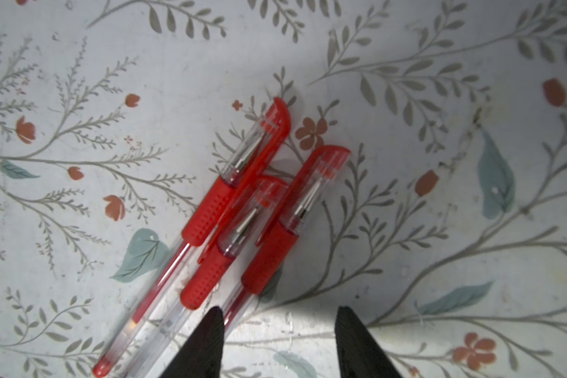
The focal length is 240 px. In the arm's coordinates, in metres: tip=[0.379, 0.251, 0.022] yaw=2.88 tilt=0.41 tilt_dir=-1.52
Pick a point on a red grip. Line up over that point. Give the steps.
Red grip: at (280, 240)
Spot straight below the gripper: (288, 305)
Gap right in the image ~ -0.002 m
Gap up in the image ~ 0.030 m
Image right, in the arm's axes = (cos(yaw), sin(yaw)) = (cos(2.88), sin(2.88)) = (-0.966, 0.259)
Image up, in the arm's axes = (-sin(yaw), cos(yaw)) = (-0.259, -0.966)
Move = gap right * image right + gap up * image up = -0.002 * (-0.966, 0.259) + 0.030 * (-0.259, -0.966) = (-0.006, -0.029) m
Target = tip + move = (0.379, 0.251) + (-0.006, -0.029) = (0.373, 0.222) m
Distance to move = sqrt((-0.006)**2 + (-0.029)**2) = 0.030 m
Already lined up (within 0.02 m)? 0.030 >= 0.02, so no
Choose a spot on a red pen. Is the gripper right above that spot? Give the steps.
Red pen: at (247, 164)
Spot straight below the gripper: (288, 305)
Gap right in the image ~ -0.016 m
Gap up in the image ~ 0.058 m
Image right, in the arm's axes = (cos(yaw), sin(yaw)) = (cos(2.88), sin(2.88)) = (-0.966, 0.259)
Image up, in the arm's axes = (-sin(yaw), cos(yaw)) = (-0.259, -0.966)
Move = gap right * image right + gap up * image up = -0.016 * (-0.966, 0.259) + 0.058 * (-0.259, -0.966) = (0.000, -0.060) m
Target = tip + move = (0.379, 0.251) + (0.000, -0.060) = (0.379, 0.191) m
Distance to move = sqrt(0.000**2 + (-0.060)**2) = 0.060 m
Lined up (within 0.02 m)? 0.060 >= 0.02, so no
